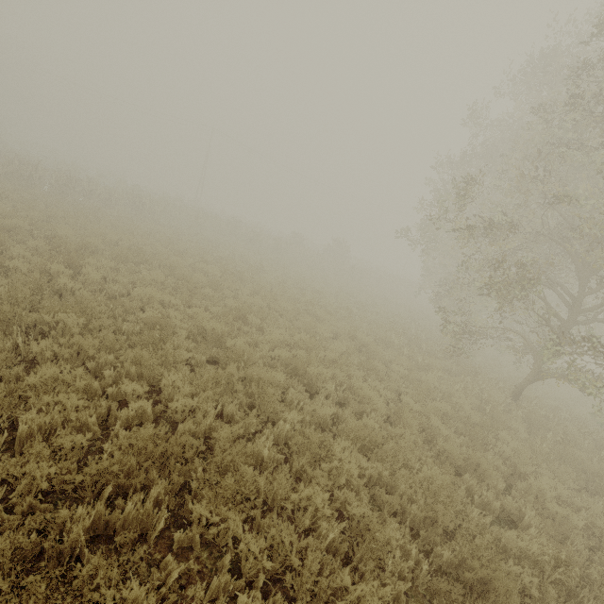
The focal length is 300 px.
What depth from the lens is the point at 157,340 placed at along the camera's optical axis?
637cm

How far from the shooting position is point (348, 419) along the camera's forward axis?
602 cm

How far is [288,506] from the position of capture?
397cm

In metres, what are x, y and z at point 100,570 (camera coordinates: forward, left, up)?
(2.72, 1.81, -2.42)

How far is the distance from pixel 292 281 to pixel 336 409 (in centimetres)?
1161

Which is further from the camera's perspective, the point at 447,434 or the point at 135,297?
the point at 135,297

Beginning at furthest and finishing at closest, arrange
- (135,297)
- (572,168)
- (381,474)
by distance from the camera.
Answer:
(572,168), (135,297), (381,474)

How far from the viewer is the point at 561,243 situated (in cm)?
969

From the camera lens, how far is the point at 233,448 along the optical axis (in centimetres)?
423

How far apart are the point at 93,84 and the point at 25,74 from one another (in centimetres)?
2466

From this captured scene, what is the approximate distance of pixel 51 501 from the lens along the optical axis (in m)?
3.38

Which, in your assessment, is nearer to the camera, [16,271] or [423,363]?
[16,271]

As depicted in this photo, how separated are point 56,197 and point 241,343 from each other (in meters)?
18.5

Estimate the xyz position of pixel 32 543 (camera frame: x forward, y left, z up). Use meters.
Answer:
(2.76, 2.47, -2.21)

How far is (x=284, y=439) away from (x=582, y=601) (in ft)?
15.7

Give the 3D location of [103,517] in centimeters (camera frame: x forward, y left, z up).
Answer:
(319, 210, -228)

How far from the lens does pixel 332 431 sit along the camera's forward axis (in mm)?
6316

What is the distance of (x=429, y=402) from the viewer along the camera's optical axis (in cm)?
827

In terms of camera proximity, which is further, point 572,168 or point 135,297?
point 572,168

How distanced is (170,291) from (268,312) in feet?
11.6

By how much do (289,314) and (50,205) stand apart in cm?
1456

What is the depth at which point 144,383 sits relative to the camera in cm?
534

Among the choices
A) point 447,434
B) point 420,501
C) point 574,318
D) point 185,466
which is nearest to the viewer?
point 185,466
